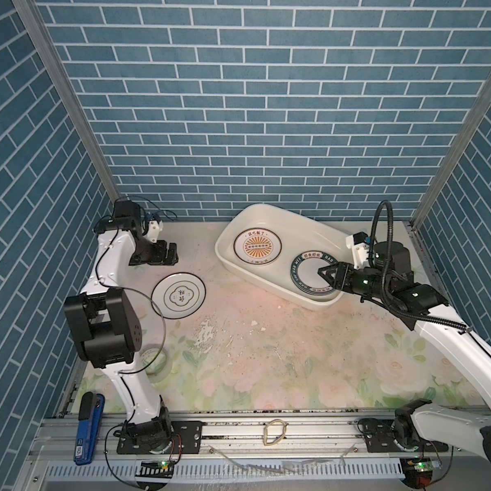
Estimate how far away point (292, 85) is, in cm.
85.3
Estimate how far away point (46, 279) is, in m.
0.78
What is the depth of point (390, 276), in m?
0.58
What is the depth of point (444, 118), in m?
0.94
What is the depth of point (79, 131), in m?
0.93
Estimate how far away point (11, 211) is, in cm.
67.8
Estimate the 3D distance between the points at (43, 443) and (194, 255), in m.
0.67
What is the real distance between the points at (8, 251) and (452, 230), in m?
1.29
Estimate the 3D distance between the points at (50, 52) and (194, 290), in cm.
76.3
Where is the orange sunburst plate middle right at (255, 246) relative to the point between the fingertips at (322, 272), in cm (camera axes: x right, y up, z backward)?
-18.2, 7.1, -35.3
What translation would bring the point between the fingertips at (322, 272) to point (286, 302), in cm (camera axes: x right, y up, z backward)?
-7.5, -11.6, -21.4
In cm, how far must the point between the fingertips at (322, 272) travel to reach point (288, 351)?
27.9
